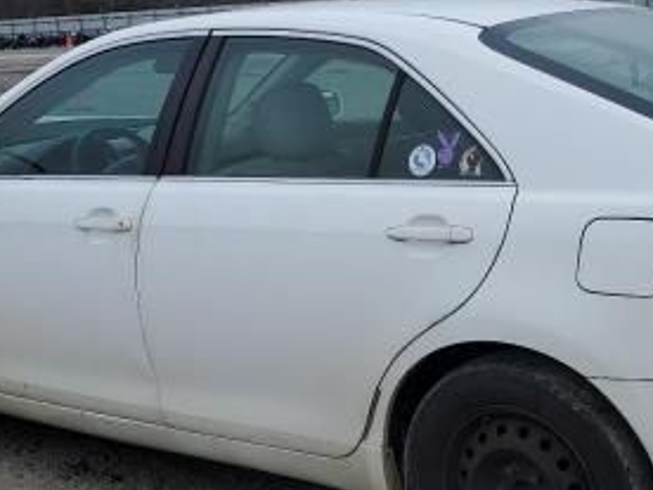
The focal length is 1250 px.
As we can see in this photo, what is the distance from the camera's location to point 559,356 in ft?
9.71

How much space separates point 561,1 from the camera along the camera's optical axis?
163 inches

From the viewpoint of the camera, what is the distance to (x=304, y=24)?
3.82 meters

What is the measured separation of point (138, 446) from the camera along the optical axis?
14.7 ft

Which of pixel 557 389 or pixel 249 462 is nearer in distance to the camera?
pixel 557 389

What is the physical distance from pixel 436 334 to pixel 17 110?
6.62ft

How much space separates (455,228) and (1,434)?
268 cm

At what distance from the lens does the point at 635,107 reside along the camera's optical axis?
10.1ft

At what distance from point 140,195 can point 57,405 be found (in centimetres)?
85

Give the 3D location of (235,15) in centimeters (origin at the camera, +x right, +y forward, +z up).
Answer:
(-29, 412, 73)

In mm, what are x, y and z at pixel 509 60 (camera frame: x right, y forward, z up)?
(485, 3309, 486)

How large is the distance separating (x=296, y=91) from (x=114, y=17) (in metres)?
79.6

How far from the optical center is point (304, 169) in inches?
143

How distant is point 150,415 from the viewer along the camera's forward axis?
4009 millimetres

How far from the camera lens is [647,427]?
2874 mm

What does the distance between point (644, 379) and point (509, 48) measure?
1.03 m

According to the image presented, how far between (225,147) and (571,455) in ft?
4.82

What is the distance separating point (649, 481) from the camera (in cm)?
294

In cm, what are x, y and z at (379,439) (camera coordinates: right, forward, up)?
(15, 342, -53)
